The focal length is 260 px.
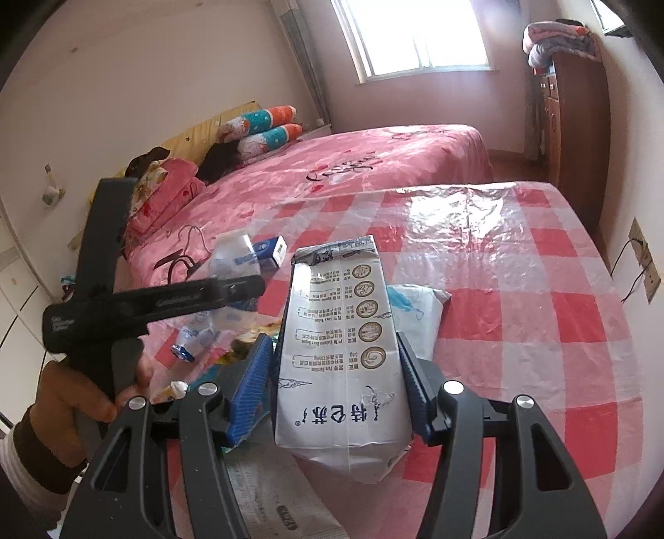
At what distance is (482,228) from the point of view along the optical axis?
0.277 m

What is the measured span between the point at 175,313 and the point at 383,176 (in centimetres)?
72.1

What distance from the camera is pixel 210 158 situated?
6.301 ft

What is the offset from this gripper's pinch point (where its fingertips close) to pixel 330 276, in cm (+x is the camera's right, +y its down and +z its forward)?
(-0.4, -3.5, 1.4)

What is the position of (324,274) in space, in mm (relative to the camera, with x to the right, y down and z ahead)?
(-6, 0, 144)

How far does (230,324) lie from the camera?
7.84 inches

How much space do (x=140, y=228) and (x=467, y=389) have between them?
1827 mm

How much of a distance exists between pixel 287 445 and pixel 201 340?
0.223m

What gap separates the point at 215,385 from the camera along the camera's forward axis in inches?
2.79

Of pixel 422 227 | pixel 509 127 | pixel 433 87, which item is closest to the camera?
pixel 422 227

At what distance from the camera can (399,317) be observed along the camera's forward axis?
18.6 cm

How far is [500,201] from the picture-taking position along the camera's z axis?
307 mm

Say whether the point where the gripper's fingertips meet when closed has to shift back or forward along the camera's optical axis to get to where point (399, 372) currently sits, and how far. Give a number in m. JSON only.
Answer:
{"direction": "back", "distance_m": 0.035}

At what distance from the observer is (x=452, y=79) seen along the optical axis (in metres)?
1.633

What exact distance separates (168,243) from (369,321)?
125.4 cm

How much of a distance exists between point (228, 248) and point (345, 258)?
12.2 cm

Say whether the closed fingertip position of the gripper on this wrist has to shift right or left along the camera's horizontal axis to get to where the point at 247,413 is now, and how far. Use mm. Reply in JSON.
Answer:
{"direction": "left", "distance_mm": 30}

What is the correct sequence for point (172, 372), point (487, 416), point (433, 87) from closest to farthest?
point (487, 416)
point (172, 372)
point (433, 87)

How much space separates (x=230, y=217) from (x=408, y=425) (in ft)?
3.344

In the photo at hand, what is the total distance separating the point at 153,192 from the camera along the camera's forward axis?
1318 mm

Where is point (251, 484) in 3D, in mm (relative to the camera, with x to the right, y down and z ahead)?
(-62, 155, 133)

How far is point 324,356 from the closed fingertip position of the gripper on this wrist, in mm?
25

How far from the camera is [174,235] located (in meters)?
1.107

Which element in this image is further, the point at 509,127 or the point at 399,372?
the point at 509,127

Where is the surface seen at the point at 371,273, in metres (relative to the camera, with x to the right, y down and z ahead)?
(0.020, -0.001, 0.139)

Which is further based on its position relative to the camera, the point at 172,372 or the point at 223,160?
the point at 223,160
